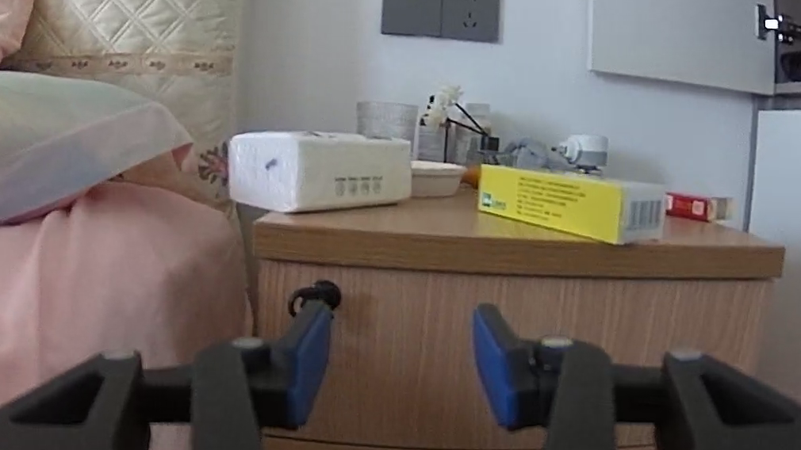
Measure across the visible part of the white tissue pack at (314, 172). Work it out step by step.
Real size ≈ 16.2 cm
Edges: (228, 172), (411, 172)
Size in the image = 411 - 228 = 183 px
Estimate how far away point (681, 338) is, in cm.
41.0
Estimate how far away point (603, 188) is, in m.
0.395
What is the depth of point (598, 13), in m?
0.846
